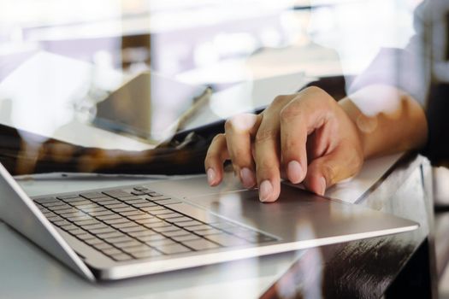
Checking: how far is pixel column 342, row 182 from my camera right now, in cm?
Somewhere near 85.7 centimeters.
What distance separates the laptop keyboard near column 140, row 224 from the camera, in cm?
67.2 centimeters or so.
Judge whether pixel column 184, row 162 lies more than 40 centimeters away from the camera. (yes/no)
Yes
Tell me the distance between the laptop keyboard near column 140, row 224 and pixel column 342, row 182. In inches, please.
Around 9.9 inches, point to point.
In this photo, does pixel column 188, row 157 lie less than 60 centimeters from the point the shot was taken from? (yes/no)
No
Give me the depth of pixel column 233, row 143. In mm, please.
Approximately 851 millimeters.
